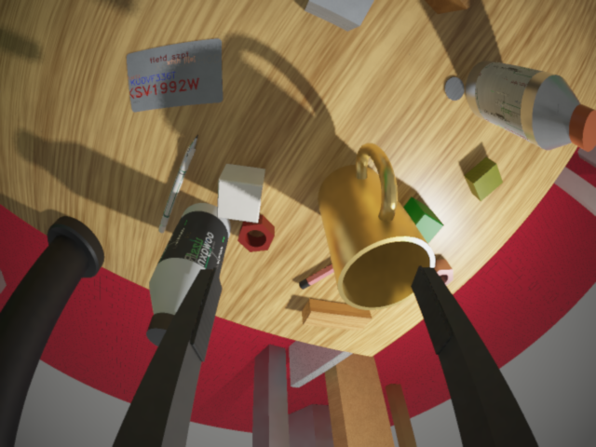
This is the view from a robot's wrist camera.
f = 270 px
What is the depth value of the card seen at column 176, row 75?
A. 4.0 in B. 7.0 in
B
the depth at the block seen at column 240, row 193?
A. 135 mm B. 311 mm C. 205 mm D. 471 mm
C
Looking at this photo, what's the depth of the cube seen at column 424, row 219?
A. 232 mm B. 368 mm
A
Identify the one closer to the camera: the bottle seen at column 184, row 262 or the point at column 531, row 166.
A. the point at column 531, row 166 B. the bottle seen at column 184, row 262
B
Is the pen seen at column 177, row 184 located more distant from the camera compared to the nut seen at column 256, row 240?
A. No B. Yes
A
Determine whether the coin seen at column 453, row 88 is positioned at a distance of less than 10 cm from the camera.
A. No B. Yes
A
